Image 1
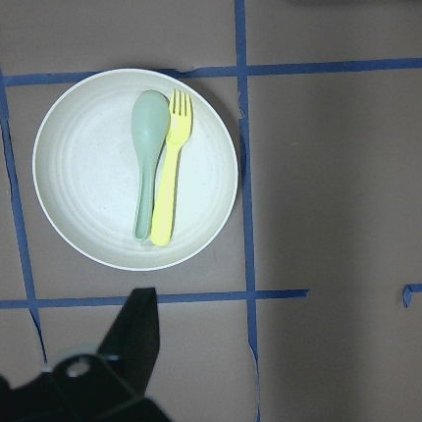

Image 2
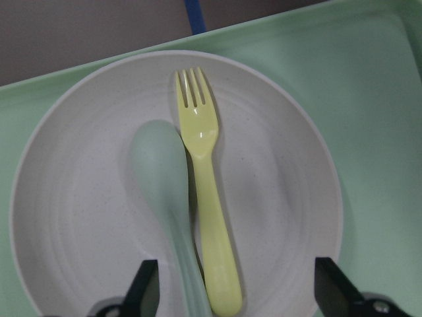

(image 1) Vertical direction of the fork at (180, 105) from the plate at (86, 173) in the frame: up
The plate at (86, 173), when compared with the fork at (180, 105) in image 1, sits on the left.
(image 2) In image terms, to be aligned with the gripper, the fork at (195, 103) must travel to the right.
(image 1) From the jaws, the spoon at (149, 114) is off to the left as seen in the photo.
